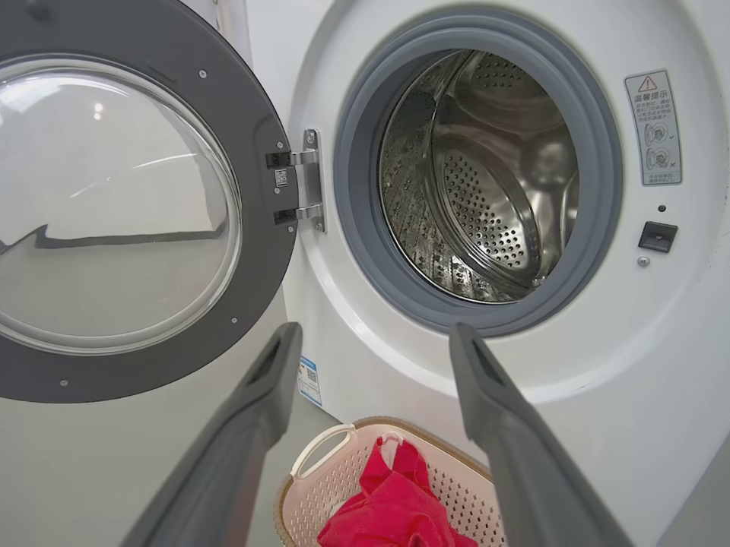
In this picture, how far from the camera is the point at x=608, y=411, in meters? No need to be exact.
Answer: Its depth is about 0.35 m.
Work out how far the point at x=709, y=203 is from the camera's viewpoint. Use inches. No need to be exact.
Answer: It's 11 in away.
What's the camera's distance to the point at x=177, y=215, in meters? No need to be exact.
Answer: I'd say 0.45 m.
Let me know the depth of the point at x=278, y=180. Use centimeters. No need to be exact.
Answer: Estimated at 51 cm.
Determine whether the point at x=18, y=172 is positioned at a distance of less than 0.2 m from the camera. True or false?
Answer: false
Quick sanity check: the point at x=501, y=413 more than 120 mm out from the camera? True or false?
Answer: false
